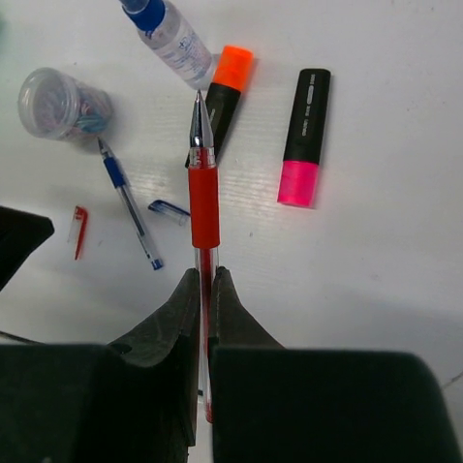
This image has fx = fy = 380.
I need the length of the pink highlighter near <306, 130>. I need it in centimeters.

Estimated 10.4 centimeters.

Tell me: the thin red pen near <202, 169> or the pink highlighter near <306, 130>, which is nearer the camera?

The thin red pen is in front.

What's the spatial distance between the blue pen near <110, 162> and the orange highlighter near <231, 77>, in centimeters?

They're about 13.1 centimeters apart.

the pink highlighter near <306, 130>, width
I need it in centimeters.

I'd estimate 2.5 centimeters.

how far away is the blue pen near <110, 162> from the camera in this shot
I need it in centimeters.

Roughly 34.6 centimeters from the viewpoint.

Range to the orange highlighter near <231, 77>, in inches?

Roughly 11.9 inches from the viewpoint.

